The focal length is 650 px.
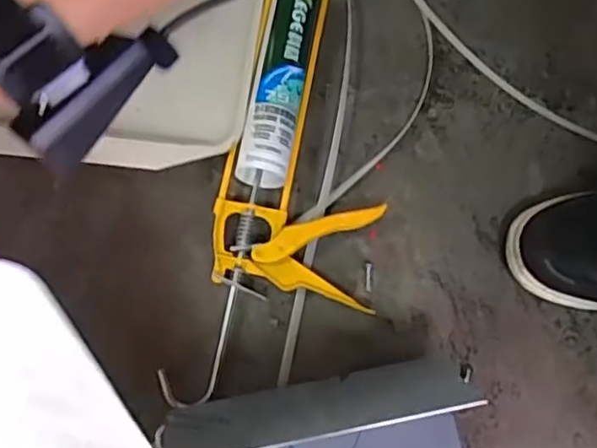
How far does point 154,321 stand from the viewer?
0.56 metres

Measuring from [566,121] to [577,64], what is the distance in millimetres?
70

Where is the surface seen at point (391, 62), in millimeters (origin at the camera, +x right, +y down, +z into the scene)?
(93, -164, 659)

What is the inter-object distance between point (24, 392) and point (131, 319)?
12.8cm

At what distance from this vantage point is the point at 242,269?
0.56 metres

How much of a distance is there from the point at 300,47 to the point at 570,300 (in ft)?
1.08

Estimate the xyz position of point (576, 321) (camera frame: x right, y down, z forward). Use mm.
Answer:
(246, 86, 592)

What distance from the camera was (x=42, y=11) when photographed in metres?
0.23

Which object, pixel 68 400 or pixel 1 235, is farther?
pixel 1 235

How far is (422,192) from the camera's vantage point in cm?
62.0

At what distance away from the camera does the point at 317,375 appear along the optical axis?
22.28 inches

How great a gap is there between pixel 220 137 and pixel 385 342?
234 millimetres

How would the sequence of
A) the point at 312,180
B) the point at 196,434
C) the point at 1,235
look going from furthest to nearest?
the point at 312,180, the point at 1,235, the point at 196,434

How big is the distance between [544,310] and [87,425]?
1.303 feet

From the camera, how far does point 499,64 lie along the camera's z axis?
0.66 metres

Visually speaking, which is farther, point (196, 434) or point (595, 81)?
point (595, 81)

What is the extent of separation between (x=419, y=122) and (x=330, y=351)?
0.778 ft

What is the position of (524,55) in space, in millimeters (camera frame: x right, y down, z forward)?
(228, -172, 666)

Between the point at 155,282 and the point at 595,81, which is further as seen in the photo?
the point at 595,81

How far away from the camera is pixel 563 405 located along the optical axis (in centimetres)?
56.5

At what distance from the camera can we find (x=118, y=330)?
1.819 feet

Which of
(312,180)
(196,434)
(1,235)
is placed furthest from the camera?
(312,180)

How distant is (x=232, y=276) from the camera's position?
22.06 inches
